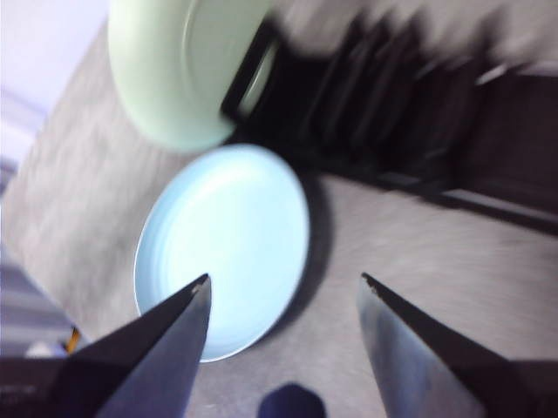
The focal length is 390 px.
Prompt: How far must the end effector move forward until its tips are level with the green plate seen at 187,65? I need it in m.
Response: About 0.189 m.

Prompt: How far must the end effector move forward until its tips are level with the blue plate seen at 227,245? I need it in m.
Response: About 0.225 m.

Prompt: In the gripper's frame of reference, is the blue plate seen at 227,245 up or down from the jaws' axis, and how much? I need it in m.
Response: Down by 0.098 m.

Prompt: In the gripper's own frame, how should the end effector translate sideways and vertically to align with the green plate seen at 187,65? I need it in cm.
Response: Left by 7.1 cm, up by 6.5 cm.

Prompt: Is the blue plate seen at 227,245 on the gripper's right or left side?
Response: Left.

